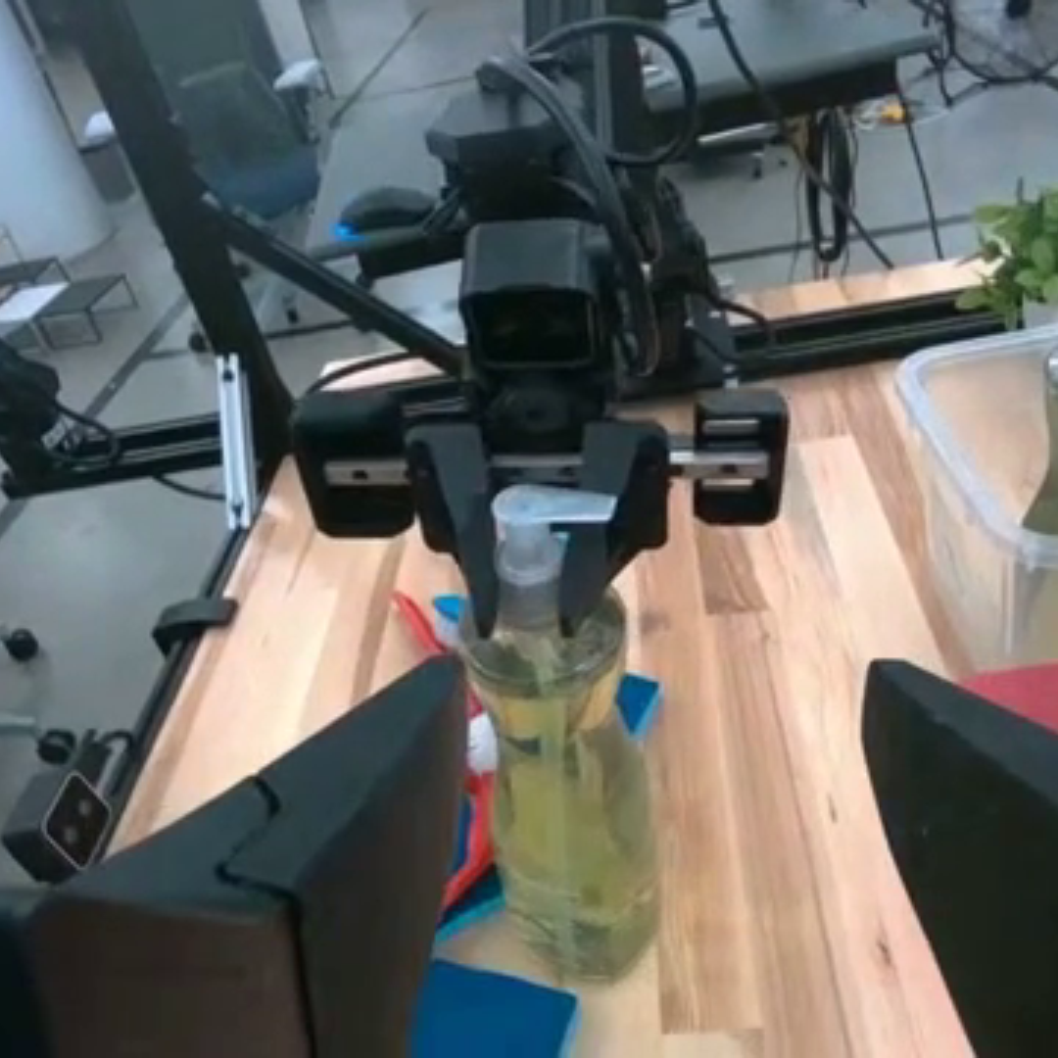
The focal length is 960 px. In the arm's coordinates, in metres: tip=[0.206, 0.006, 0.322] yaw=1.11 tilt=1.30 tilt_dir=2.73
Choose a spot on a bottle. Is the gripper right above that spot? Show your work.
Bottle: at (559, 771)
Spot straight below the gripper: below the image
Gap right in the image ≈ -0.049 m
Gap up in the image ≈ 0.153 m
Image right, in the arm's axes = (cos(yaw), sin(yaw)) = (cos(1.11), sin(1.11)) = (0.445, 0.896)
Image up, in the arm's axes = (-sin(yaw), cos(yaw)) = (-0.896, 0.445)
Move = gap right * image right + gap up * image up = -0.049 * (0.445, 0.896) + 0.153 * (-0.896, 0.445) = (-0.159, 0.024) m
New position = tip + move = (0.206, 0.006) + (-0.159, 0.024) = (0.047, 0.030) m
Length of the move = sqrt((-0.159)^2 + 0.024^2) = 0.161 m
Lined up (within 0.02 m)? 0.161 >= 0.02, so no
